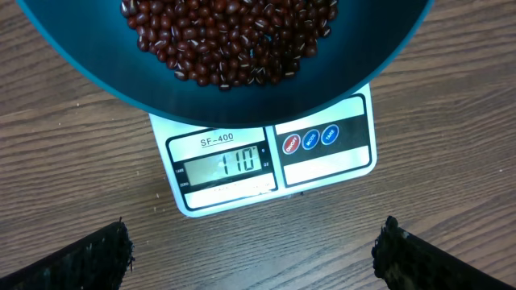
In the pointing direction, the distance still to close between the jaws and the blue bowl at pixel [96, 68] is 3 cm.
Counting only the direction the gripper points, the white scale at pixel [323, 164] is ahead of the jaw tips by 10 cm.
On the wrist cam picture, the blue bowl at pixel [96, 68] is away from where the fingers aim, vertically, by 5 cm up.
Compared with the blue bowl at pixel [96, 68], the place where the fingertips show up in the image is lower.
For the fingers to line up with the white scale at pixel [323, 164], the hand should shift 5 cm right.
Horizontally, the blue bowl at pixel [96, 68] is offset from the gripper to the left.
